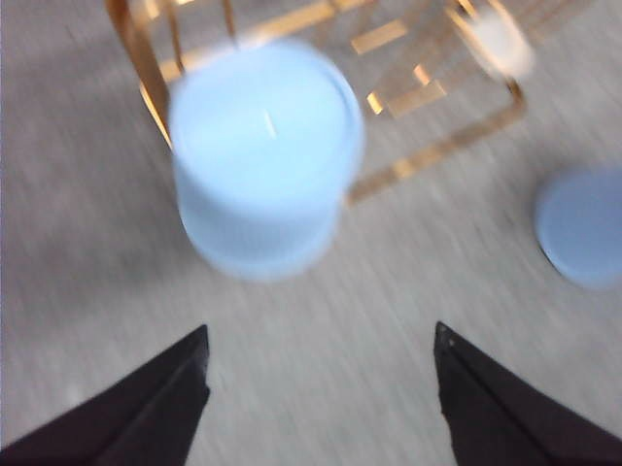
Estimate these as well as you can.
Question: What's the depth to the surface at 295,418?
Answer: 0.269 m

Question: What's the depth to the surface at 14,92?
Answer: 0.266 m

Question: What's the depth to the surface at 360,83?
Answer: 0.303 m

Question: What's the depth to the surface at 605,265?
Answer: 0.305 m

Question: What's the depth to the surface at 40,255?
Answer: 0.257 m

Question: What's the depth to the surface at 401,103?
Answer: 0.306 m

